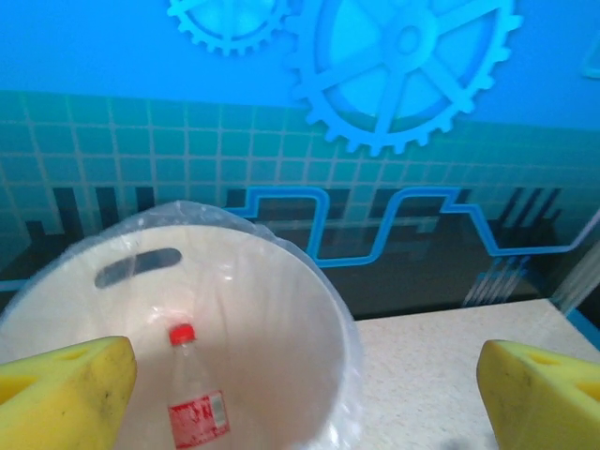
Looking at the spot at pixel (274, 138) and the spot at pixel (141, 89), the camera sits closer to the spot at pixel (141, 89).
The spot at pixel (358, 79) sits 42 cm from the camera.
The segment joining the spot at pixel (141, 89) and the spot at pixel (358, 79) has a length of 24 cm.
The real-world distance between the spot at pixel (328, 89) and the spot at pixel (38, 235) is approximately 39 cm.
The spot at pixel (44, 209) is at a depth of 42 cm.
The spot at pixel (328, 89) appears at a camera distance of 42 cm.
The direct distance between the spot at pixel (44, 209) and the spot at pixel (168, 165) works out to 15 cm.
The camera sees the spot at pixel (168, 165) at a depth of 43 cm.
